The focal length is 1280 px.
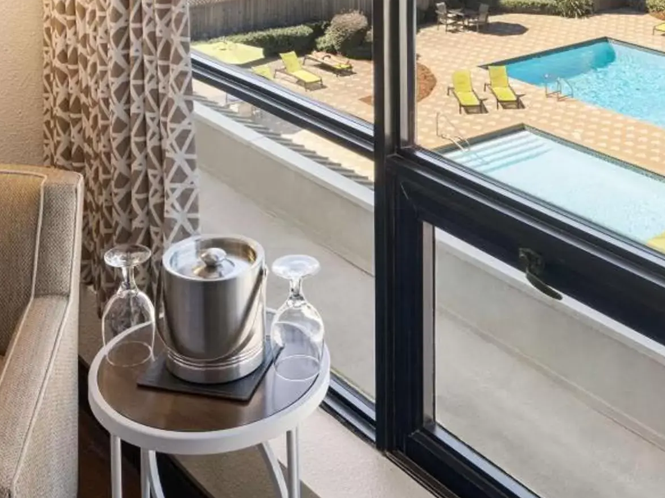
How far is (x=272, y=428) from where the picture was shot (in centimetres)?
181

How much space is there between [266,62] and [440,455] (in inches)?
41.8

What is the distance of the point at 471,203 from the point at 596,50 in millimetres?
386

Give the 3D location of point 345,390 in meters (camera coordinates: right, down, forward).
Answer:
(0.03, 0.28, 2.58)

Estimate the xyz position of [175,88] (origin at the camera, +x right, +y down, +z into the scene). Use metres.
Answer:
(-0.31, -0.32, 2.52)

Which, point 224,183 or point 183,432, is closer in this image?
point 183,432

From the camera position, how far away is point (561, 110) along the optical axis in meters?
1.89

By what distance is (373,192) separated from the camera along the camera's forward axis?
2.38m

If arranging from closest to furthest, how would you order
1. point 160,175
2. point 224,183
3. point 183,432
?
point 183,432 < point 160,175 < point 224,183

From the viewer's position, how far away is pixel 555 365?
2043mm

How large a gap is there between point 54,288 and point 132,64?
0.50 m

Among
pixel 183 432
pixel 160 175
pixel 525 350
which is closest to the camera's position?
pixel 183 432

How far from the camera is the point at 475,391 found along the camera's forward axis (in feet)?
7.33

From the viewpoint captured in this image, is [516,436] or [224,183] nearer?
[516,436]

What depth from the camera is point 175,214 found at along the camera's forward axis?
2.60 m

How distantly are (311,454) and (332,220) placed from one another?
669 millimetres

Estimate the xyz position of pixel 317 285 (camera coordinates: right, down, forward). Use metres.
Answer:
(-0.03, 0.08, 2.94)

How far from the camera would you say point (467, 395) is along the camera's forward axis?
88.7 inches

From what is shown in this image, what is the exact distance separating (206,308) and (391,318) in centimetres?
54

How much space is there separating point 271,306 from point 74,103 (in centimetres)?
67

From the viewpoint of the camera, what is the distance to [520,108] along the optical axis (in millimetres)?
1977

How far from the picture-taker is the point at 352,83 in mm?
2486

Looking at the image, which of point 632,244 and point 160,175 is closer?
point 632,244
